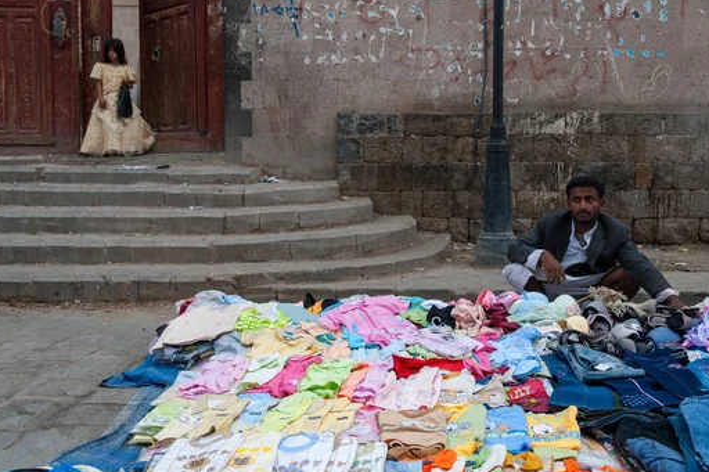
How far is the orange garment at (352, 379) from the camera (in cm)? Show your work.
Endpoints: (364, 363), (342, 397)
Actual size: about 22.1 cm
Apparent size = sqrt((364 - 342)^2 + (397 - 363)^2) = 40 px
Focal length: about 850 px
Depth = focal length * actual size / apparent size = 850 * 22.1 / 40 = 469.6 cm
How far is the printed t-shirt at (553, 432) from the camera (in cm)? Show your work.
Endpoints: (528, 432), (580, 432)
Actual size: about 23.5 cm
Apparent size = 580 - 528 = 52 px
Depth = focal length * actual size / apparent size = 850 * 23.5 / 52 = 384.1 cm
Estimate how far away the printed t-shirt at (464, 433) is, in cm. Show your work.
Endpoints: (469, 404), (469, 455)
Actual size: about 23.2 cm
Apparent size = 455 - 404 = 51 px
Depth = focal length * actual size / apparent size = 850 * 23.2 / 51 = 386.7 cm
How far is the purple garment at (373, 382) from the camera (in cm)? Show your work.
Endpoints: (388, 361), (362, 403)
Actual size: about 25.9 cm
Apparent size = sqrt((388 - 362)^2 + (403 - 361)^2) = 49 px
Depth = focal length * actual size / apparent size = 850 * 25.9 / 49 = 449.3 cm
